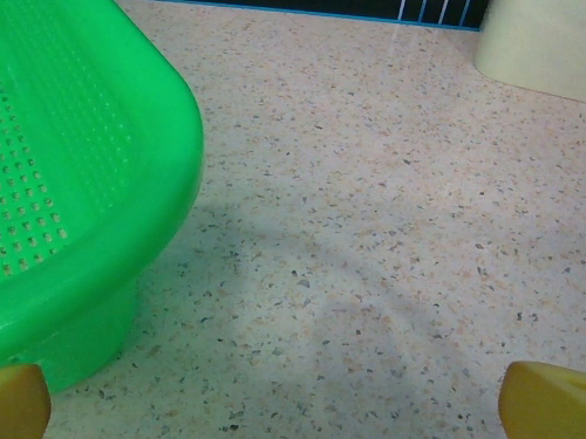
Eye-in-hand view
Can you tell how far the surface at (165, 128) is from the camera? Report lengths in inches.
I'd estimate 4.7 in.

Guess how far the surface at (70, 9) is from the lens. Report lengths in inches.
6.8 in or so.

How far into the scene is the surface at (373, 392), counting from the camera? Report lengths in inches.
That's 6.9 in.

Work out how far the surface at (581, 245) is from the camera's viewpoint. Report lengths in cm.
About 23.6 cm from the camera.

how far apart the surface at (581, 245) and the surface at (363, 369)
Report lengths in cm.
My estimate is 13.6 cm.

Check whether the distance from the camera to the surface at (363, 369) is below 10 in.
yes

